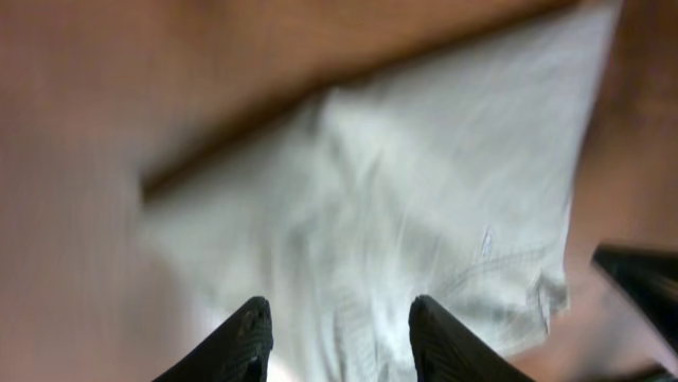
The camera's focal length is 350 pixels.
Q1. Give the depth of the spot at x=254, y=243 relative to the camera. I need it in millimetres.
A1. 221 millimetres or so.

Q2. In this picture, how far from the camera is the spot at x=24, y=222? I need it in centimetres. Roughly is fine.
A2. 17 centimetres or so.

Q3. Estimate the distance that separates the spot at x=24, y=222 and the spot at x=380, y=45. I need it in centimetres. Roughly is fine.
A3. Approximately 21 centimetres.

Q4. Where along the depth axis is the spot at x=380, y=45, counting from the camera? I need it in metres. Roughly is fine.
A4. I'd say 0.20 metres.

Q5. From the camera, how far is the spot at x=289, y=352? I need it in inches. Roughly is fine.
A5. Roughly 11 inches from the viewpoint.

